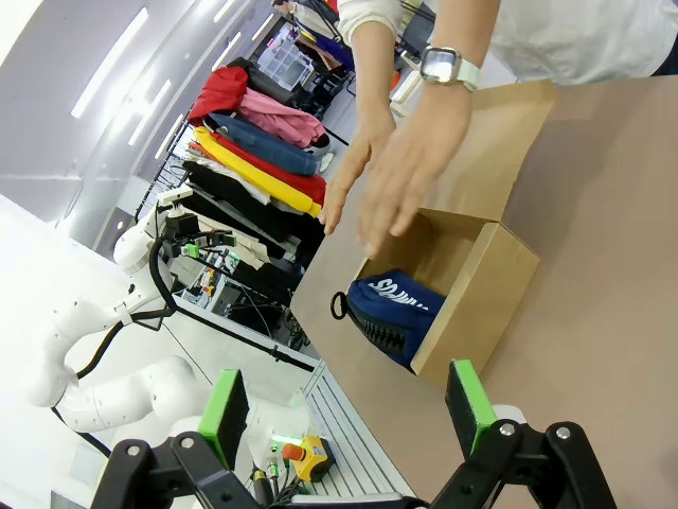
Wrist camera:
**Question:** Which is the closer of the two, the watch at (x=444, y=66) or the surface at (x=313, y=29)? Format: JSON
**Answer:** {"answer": "watch at (x=444, y=66)"}

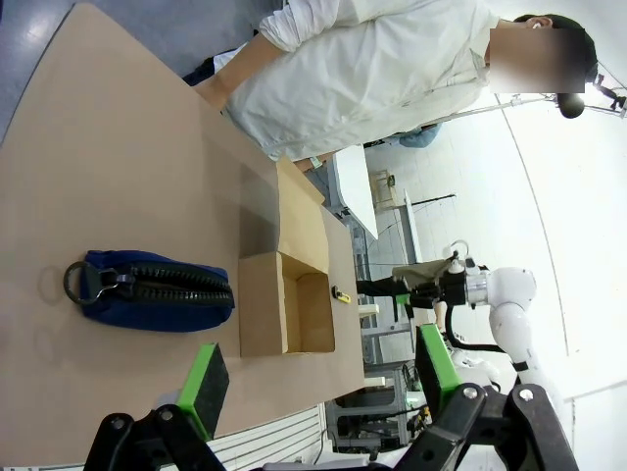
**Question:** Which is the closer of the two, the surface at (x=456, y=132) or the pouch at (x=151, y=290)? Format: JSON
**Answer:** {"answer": "pouch at (x=151, y=290)"}

